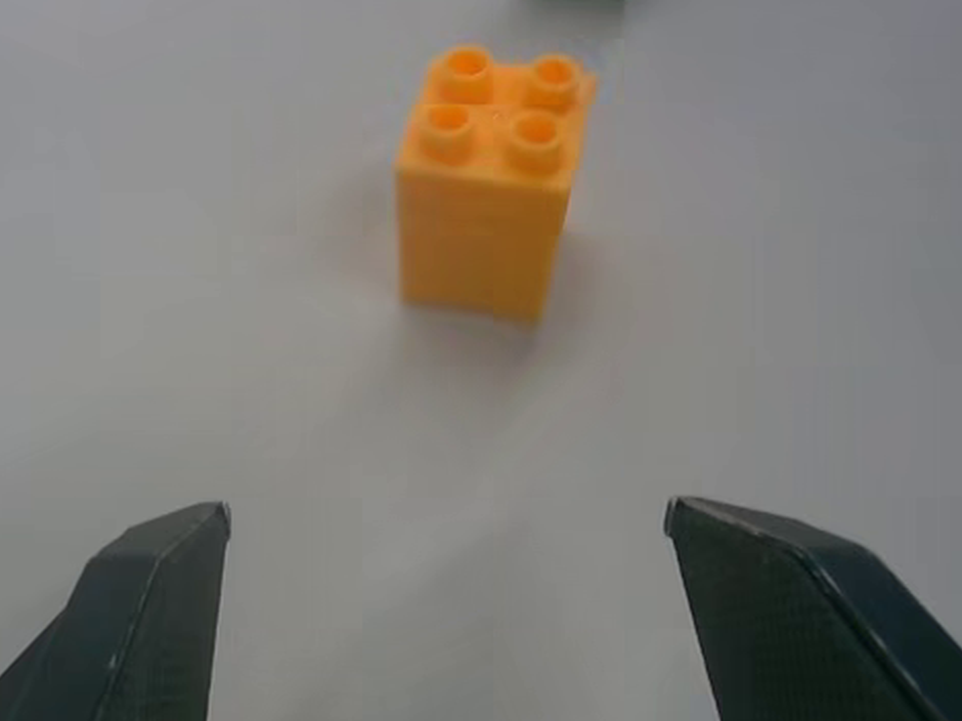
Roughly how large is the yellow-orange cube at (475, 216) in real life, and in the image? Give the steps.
True span: about 4.8 cm
Edge pixels: (455, 307), (509, 63)
Span in pixels = sqrt((509 - 455)^2 + (307 - 63)^2) = 250 px
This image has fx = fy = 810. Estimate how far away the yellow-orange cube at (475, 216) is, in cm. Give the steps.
Depth = focal length * true span / span in pixels = 810 * 4.8 / 250 = 15.6 cm
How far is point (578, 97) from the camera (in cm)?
15.0
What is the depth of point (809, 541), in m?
0.075
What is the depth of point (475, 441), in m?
0.154
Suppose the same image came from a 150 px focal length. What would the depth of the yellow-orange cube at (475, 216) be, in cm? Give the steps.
Depth = focal length * true span / span in pixels = 150 * 4.8 / 250 = 2.9 cm
